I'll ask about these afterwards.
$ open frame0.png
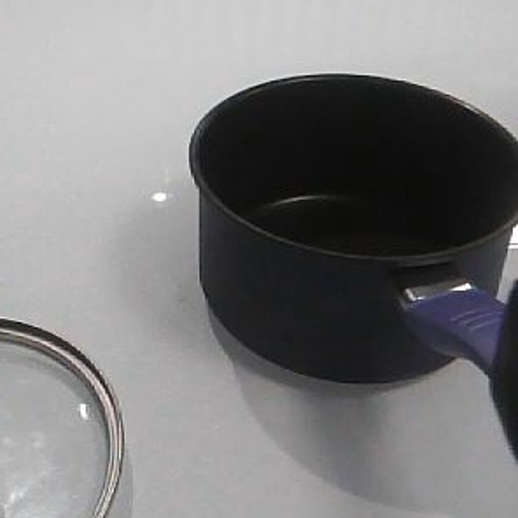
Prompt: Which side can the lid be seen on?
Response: Left.

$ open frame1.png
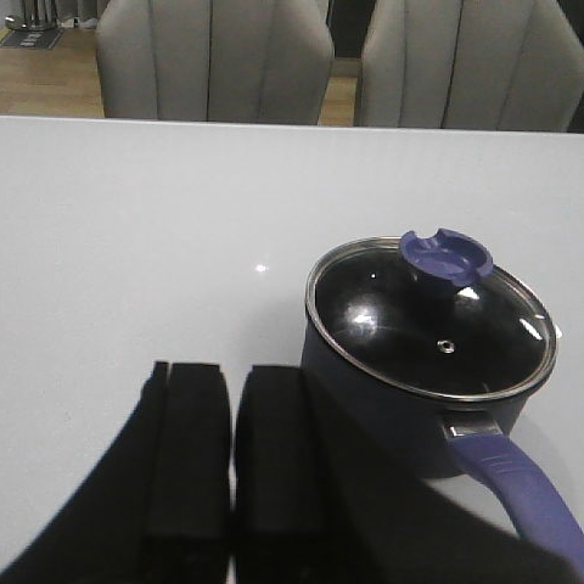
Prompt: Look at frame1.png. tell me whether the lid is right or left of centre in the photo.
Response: Right.

